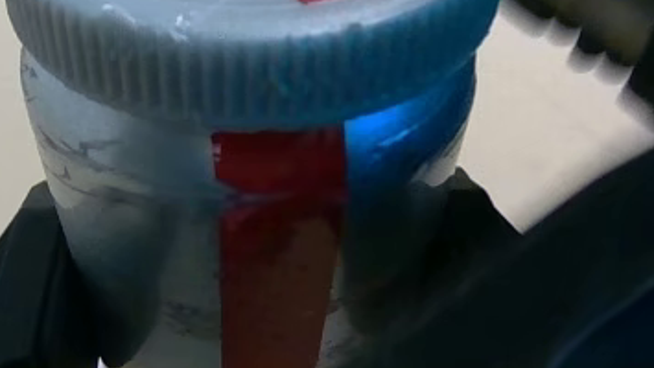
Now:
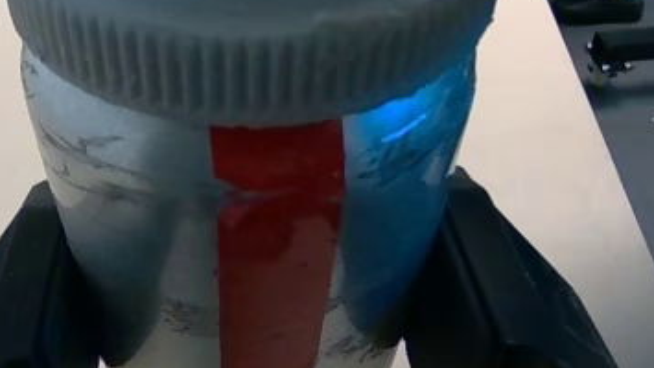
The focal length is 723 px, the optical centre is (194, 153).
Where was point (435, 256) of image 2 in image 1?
on the gripper
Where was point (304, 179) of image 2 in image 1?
on the gripper
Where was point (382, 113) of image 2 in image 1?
on the gripper
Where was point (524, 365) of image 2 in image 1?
on the gripper
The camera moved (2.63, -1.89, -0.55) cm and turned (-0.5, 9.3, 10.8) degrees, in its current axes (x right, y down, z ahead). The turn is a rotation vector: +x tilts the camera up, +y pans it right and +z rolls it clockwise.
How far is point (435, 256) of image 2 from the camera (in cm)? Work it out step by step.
In image 1: it moves with the camera, so can't triangulate
Depth ~ 9.6 cm
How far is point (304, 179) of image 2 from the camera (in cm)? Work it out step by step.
In image 1: it moves with the camera, so can't triangulate
Depth ~ 7.1 cm
